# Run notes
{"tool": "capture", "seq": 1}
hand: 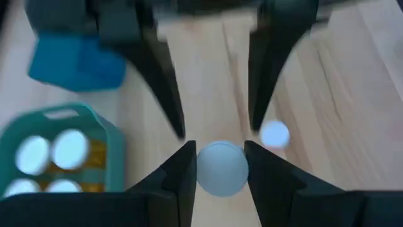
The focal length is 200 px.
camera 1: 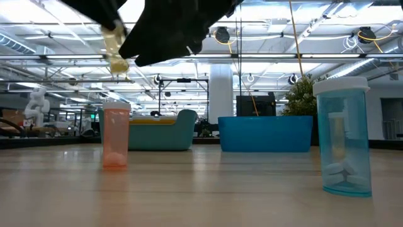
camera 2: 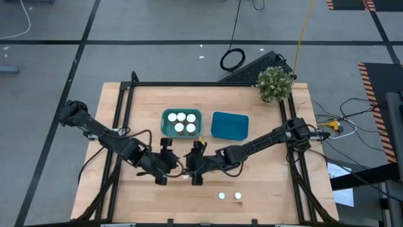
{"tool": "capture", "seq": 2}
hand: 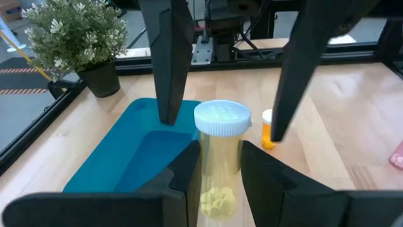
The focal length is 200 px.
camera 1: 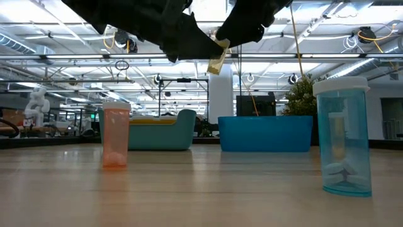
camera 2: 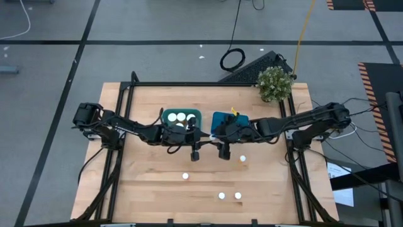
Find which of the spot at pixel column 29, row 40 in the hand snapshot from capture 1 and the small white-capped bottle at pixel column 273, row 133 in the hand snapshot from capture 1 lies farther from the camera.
spot at pixel column 29, row 40 in the hand snapshot from capture 1
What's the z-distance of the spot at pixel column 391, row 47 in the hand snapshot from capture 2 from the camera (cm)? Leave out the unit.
43.2
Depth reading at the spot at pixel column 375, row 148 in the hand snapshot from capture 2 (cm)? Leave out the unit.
29.3
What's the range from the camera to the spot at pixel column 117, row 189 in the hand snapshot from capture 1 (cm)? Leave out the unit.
25.5
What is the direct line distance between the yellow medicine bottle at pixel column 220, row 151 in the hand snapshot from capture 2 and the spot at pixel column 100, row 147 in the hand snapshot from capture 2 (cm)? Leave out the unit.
23.0
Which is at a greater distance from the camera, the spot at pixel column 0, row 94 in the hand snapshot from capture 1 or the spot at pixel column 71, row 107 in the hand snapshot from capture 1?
spot at pixel column 0, row 94 in the hand snapshot from capture 1
